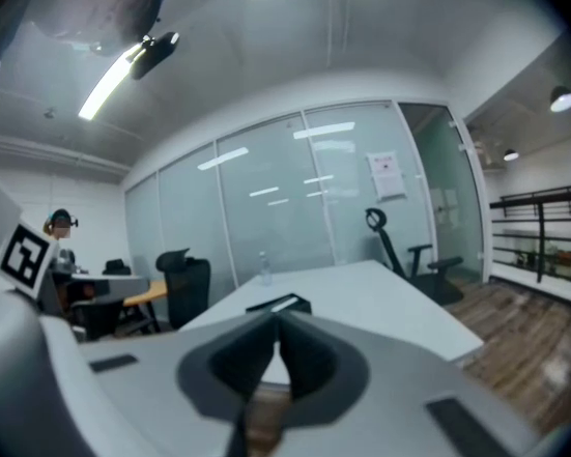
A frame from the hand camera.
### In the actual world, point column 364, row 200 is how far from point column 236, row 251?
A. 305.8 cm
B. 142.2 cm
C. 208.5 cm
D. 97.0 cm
B

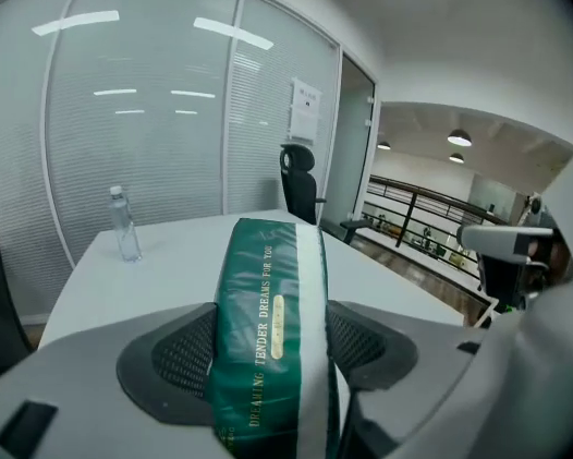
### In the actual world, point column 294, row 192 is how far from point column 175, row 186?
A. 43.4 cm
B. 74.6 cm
B

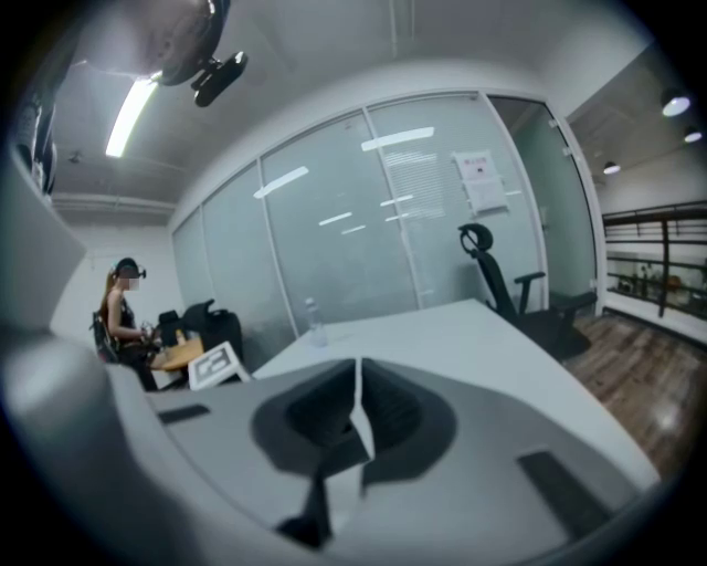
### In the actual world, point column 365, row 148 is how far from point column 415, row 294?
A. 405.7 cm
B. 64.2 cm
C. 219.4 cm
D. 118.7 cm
D

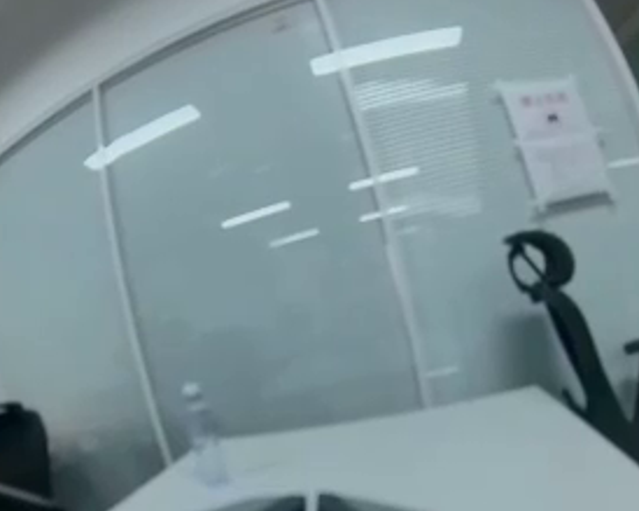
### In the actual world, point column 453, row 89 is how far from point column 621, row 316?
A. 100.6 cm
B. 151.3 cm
A

